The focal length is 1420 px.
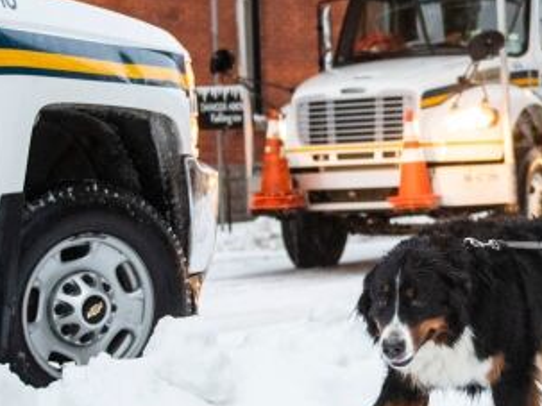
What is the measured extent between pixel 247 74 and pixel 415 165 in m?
3.11

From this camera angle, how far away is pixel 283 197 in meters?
12.1

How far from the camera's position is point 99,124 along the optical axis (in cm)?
630

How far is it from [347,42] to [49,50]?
758cm

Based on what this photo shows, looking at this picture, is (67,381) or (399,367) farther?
(67,381)

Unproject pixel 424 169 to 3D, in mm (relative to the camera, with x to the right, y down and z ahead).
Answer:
(1255, -275, 11559)

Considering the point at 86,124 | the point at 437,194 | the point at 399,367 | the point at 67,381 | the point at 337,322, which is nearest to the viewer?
the point at 399,367

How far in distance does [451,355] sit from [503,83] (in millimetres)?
7445

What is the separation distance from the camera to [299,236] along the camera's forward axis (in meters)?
12.7

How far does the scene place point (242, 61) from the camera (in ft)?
44.6

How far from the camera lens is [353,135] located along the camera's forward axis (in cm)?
1199

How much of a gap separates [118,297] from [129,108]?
82cm

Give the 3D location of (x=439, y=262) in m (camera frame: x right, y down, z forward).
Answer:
(0.52, 0.18, 4.36)

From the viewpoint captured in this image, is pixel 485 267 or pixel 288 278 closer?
pixel 485 267

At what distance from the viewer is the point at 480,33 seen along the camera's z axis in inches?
449

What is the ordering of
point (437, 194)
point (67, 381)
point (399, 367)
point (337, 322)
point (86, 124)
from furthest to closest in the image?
point (437, 194), point (337, 322), point (86, 124), point (67, 381), point (399, 367)

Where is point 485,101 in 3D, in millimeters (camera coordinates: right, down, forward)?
(1765, -838, 11574)

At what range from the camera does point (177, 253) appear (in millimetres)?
6351

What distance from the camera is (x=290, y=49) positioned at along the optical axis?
2016 centimetres

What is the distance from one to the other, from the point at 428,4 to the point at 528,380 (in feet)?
27.7

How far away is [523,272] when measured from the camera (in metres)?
4.68

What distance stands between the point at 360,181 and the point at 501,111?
135cm

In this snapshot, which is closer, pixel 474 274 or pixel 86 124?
pixel 474 274
